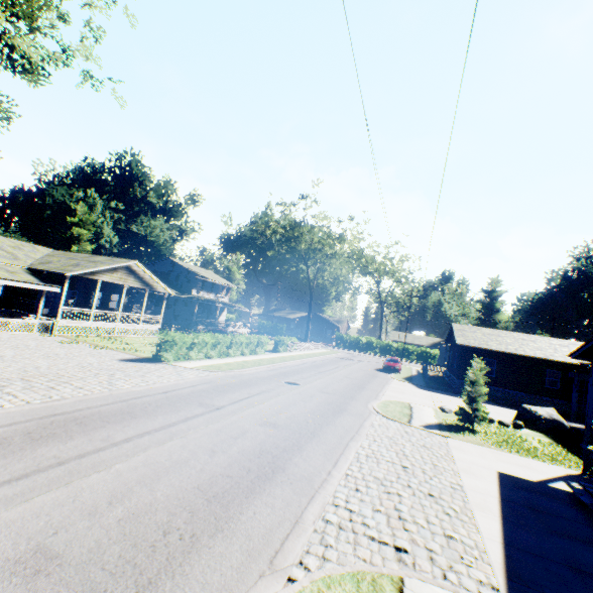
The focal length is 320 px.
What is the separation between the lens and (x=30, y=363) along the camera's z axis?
14.9 m

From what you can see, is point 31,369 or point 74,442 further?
point 31,369

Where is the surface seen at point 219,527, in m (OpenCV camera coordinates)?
(-1.40, 4.22, 5.92)

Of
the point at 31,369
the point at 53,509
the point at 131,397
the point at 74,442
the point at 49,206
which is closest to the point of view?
the point at 53,509

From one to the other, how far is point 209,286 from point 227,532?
48.2m

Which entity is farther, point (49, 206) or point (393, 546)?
point (49, 206)

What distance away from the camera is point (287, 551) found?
5.61 metres

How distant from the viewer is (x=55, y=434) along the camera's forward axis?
847 centimetres

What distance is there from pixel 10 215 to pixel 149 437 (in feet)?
208

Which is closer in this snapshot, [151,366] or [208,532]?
[208,532]

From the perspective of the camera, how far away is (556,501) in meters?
9.51

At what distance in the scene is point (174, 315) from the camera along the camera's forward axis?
45.5 meters

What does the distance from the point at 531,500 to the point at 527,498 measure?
0.10 meters

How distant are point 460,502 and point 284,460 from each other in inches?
187

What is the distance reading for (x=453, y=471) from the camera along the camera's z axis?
1049 centimetres

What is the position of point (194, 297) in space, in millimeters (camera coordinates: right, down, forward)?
(-14004, 134, 44451)

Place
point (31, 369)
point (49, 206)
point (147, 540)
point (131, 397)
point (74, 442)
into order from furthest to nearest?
point (49, 206) → point (31, 369) → point (131, 397) → point (74, 442) → point (147, 540)

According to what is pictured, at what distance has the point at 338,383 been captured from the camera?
2336 cm

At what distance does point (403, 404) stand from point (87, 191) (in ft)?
201

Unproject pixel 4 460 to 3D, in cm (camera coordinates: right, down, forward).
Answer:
(-618, 348, 695)

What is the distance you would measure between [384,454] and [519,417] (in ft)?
47.2

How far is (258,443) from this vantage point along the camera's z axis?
33.1ft

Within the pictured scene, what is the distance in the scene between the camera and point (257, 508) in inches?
263
